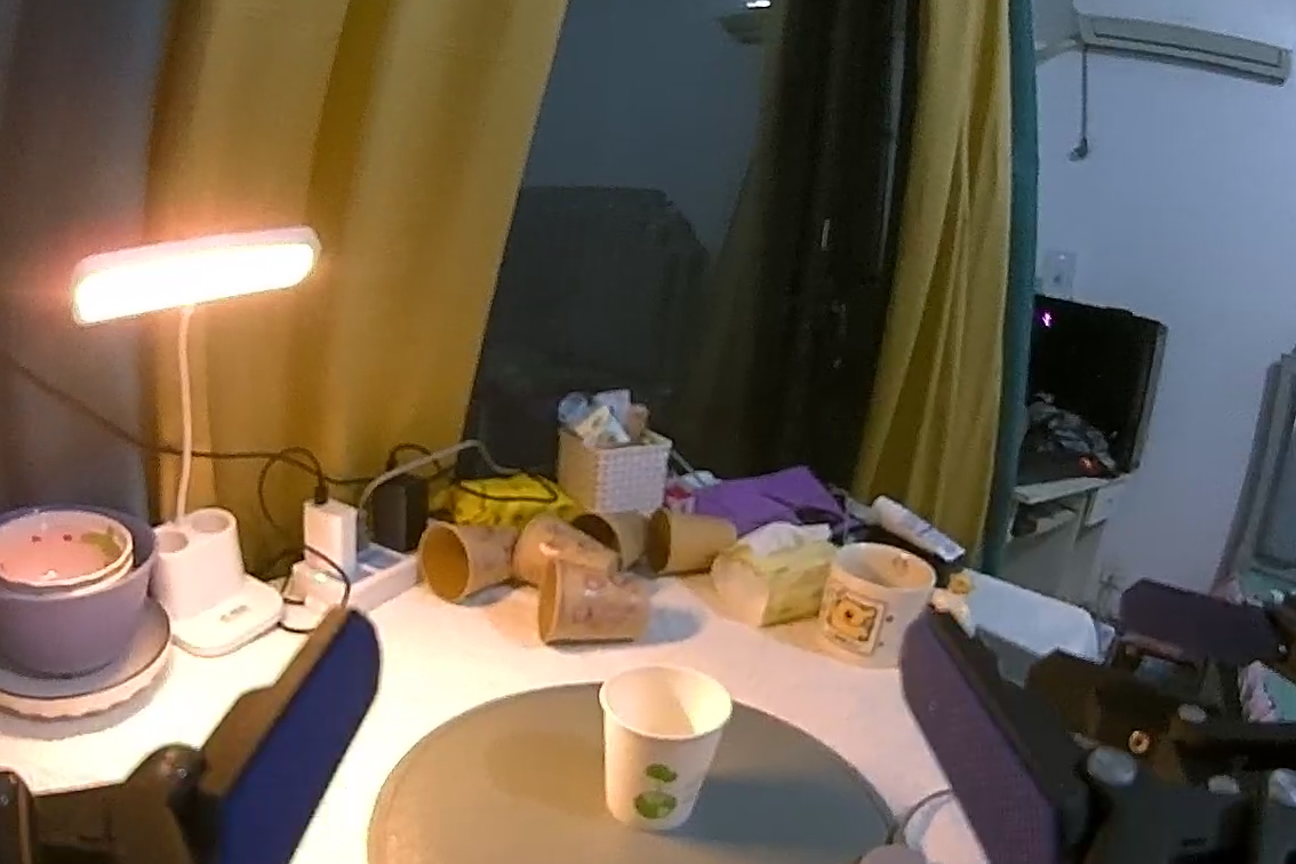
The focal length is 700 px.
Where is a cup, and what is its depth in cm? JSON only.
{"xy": [654, 746], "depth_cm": 33.7}
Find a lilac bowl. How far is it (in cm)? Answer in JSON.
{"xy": [82, 632], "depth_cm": 33.3}
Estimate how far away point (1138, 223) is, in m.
1.771
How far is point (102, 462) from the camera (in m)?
0.428
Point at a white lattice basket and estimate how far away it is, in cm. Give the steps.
Location: (623, 478)
Edges: (558, 470), (666, 473)
Size in the image = sqrt((666 - 558)**2 + (473 - 470)**2) = 108 px
Actual size ~ 12.1 cm
Distance = focal length * actual size / size in the image = 700 * 12.1 / 108 = 78.4 cm
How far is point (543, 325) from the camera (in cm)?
100.1
